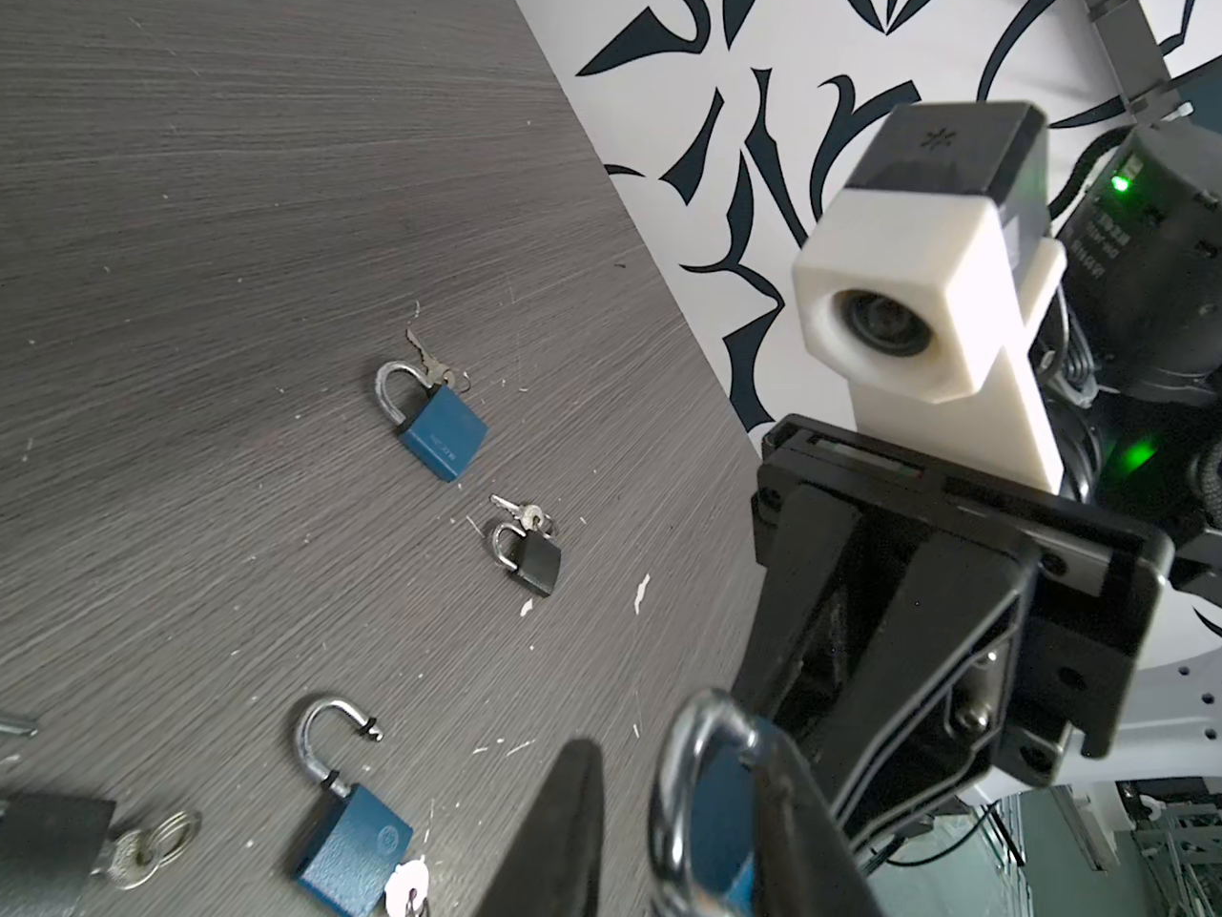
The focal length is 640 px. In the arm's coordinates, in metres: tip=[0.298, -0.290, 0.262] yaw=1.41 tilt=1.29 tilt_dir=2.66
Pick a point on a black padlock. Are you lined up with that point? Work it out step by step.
Black padlock: at (53, 847)
Going straight down, the gripper lands at: (126, 893)
Offset right in the image ~ -0.026 m
Offset up in the image ~ 0.009 m
Image right, in the arm's axes = (cos(yaw), sin(yaw)) = (cos(1.41), sin(1.41)) = (0.160, 0.987)
Image up, in the arm's axes = (-sin(yaw), cos(yaw)) = (-0.987, 0.160)
Move = offset right * image right + offset up * image up = -0.026 * (0.160, 0.987) + 0.009 * (-0.987, 0.160) = (-0.013, -0.024) m
Goal = tip + move = (0.298, -0.290) + (-0.013, -0.024) = (0.285, -0.314) m
Distance to move = sqrt((-0.013)**2 + (-0.024)**2) = 0.027 m
Lined up (within 0.02 m)? 0.027 >= 0.02, so no
